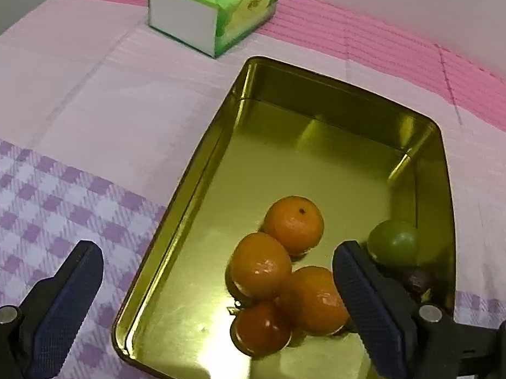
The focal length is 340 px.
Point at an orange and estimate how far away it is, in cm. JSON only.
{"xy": [294, 220], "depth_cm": 19.7}
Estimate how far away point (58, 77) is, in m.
0.298
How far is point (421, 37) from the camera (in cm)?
43.2
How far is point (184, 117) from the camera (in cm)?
27.8
